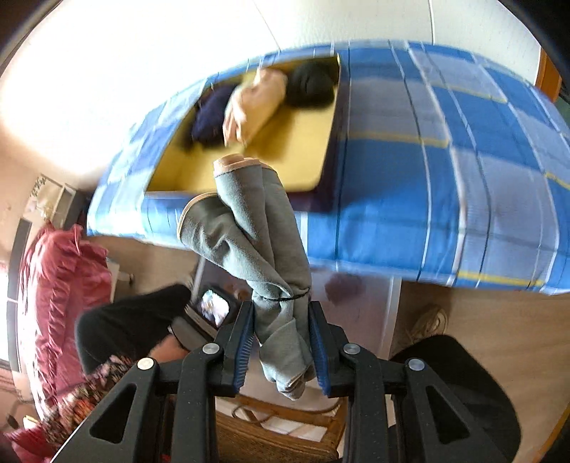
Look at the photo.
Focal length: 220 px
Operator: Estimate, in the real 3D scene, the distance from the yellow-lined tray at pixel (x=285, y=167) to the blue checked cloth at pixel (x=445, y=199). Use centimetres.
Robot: 19.4 centimetres or so.
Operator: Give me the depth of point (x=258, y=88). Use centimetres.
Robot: I'd say 26.5 centimetres.
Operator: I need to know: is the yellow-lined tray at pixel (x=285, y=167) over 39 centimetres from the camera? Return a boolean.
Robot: false
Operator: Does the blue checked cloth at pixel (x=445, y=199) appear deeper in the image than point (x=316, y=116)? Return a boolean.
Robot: false
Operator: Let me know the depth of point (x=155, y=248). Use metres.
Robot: Roughly 0.947 metres from the viewpoint.
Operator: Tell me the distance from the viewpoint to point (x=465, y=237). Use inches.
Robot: The camera is 6.5 inches from point (x=465, y=237).
